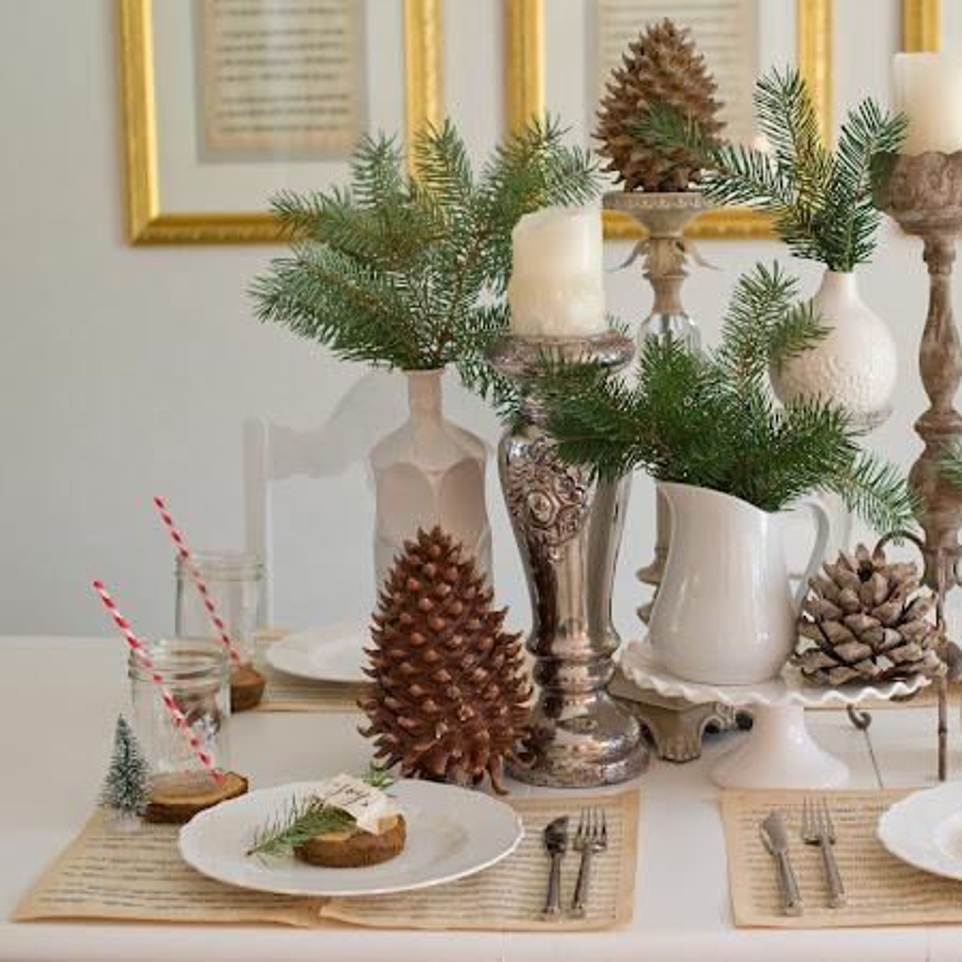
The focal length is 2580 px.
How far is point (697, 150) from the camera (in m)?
2.20
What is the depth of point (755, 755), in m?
2.12
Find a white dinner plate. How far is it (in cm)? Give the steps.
Pixel: (424, 858)
Edges: (180, 849), (518, 832)
Span in the image = √((518 - 180)² + (849 - 832)²) = 338 px
Physical span ≈ 25.6 cm
Distance = focal length × physical span / span in the image = 2580 × 25.6 / 338 = 195.4 cm
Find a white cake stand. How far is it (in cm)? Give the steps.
Pixel: (770, 721)
Edges: (623, 672), (924, 687)
Span in the image = √((924 - 623)² + (687 - 672)²) = 301 px
Physical span ≈ 24.9 cm
Distance = focal length × physical span / span in the image = 2580 × 24.9 / 301 = 213.4 cm
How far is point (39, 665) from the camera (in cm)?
252.3
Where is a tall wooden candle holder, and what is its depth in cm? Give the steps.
Pixel: (939, 362)
Edges: (939, 152), (939, 772)
Span in the image = 772 - 152 = 620 px
Physical span ≈ 53.2 cm
Distance = focal length × physical span / span in the image = 2580 × 53.2 / 620 = 221.4 cm
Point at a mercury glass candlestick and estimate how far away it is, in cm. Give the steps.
Pixel: (567, 580)
Edges: (546, 340), (588, 785)
Span in the image = √((588 - 546)² + (785 - 340)²) = 447 px
Physical span ≈ 37.2 cm
Distance = focal length × physical span / span in the image = 2580 × 37.2 / 447 = 214.7 cm
